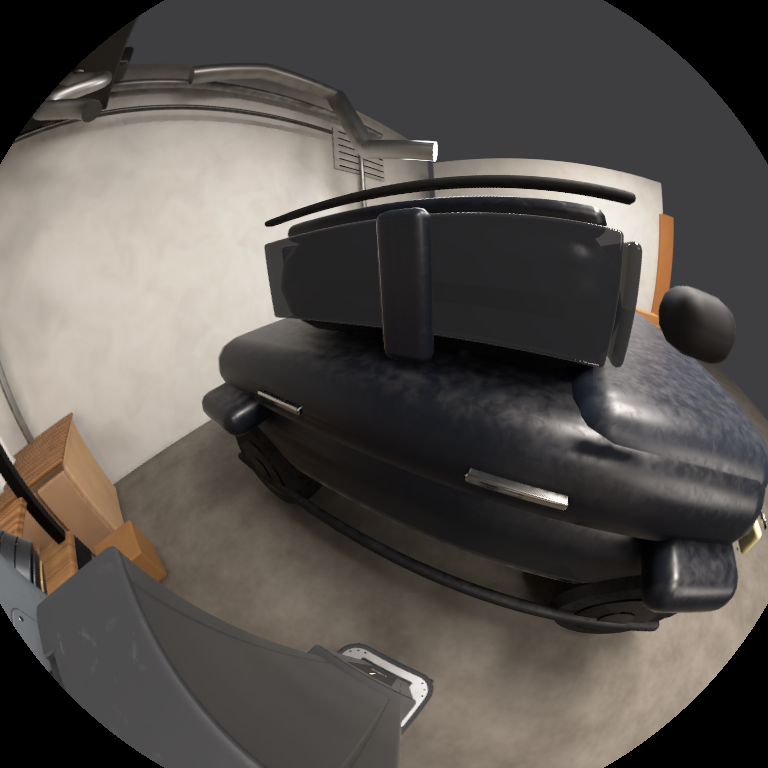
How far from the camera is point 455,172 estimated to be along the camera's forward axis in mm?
4308

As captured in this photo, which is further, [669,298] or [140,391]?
[140,391]

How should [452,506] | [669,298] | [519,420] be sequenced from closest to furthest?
[669,298]
[519,420]
[452,506]

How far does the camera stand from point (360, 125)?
2134 millimetres

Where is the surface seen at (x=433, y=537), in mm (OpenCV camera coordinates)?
(192, 596, 907)

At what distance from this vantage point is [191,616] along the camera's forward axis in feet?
0.281

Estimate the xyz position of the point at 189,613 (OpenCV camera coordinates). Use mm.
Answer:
(-118, 140, 87)

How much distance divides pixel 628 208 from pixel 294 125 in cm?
585.2

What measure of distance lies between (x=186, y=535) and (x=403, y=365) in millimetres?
1896

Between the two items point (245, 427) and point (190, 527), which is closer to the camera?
point (245, 427)

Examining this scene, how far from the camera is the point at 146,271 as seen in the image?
1.599 m

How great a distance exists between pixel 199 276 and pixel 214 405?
184.2 centimetres

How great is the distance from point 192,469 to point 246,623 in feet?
4.972

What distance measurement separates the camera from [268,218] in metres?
2.547

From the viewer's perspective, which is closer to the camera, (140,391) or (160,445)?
(140,391)

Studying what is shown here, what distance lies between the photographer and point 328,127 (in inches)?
103.75

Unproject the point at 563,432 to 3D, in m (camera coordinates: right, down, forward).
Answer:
(0.424, 0.114, 0.524)

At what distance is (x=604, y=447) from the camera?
1.515ft

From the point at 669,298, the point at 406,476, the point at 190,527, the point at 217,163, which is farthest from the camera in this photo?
the point at 217,163

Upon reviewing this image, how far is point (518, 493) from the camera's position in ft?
1.767

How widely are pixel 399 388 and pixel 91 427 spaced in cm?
282.7

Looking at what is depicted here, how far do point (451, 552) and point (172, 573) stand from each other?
178.7 cm

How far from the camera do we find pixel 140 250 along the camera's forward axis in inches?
58.05
